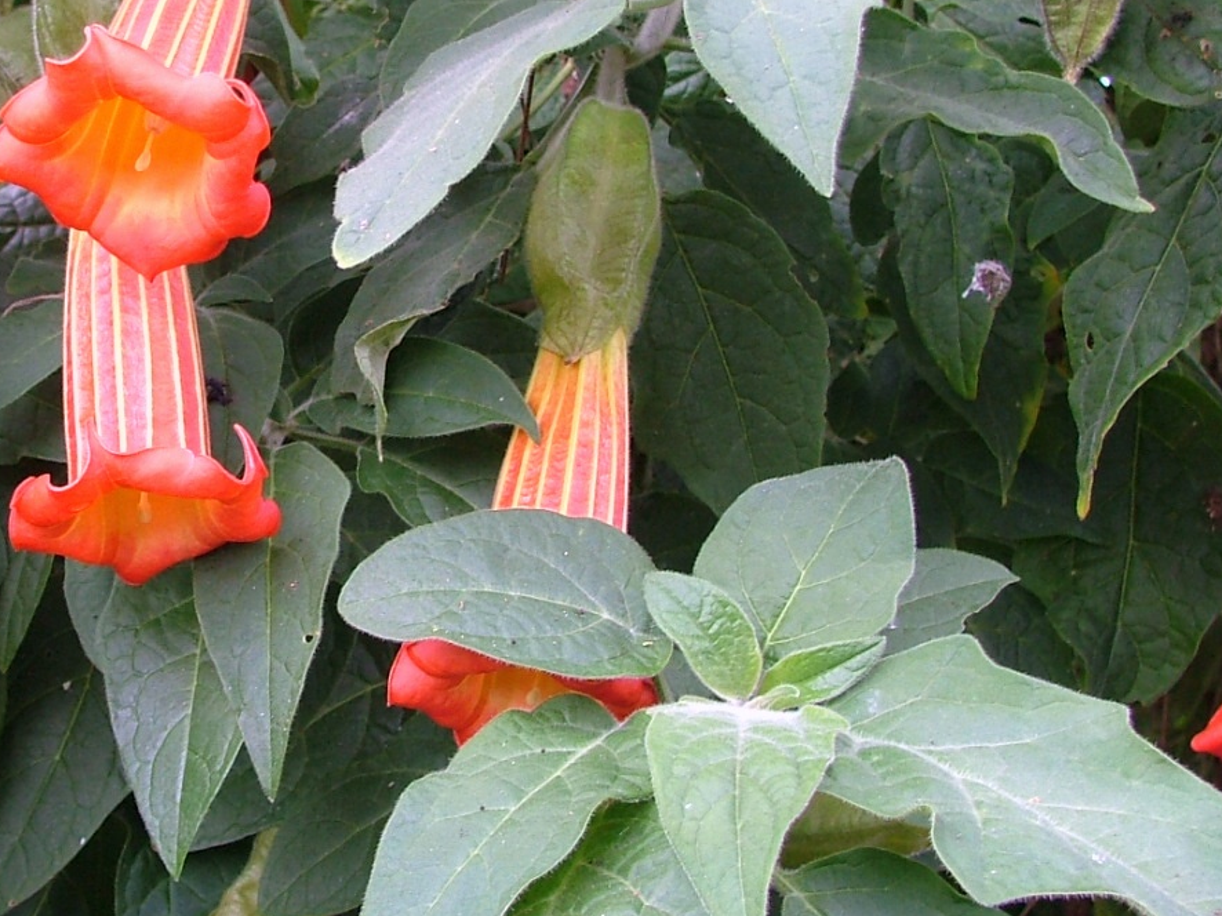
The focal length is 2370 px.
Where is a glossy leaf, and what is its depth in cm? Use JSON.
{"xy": [515, 592], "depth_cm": 55.4}
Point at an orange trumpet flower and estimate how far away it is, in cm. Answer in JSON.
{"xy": [545, 484], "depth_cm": 61.2}
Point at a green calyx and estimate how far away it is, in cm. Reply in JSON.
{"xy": [595, 228], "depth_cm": 62.5}
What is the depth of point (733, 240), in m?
0.678
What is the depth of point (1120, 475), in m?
0.755
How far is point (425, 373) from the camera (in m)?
0.629
